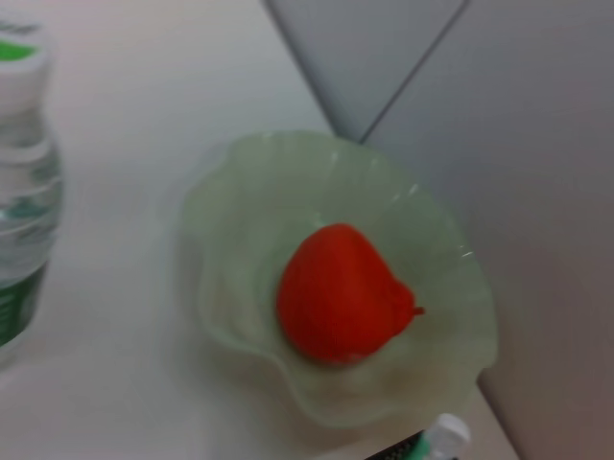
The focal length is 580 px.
Input: what's the real distance the point at (361, 342) to the point at (110, 257)
Give it in centimetres.
Output: 15.9
Input: what's the real distance the point at (166, 22) to the point at (6, 363)
Give it in centimetres.
Output: 33.7
Input: what's the real distance the point at (103, 406) to the point at (54, 322)
Give it in centimetres.
Output: 5.4
Input: How far off is the point at (489, 95) from whoever took this picture? Give it in centimetres.
Output: 40.5
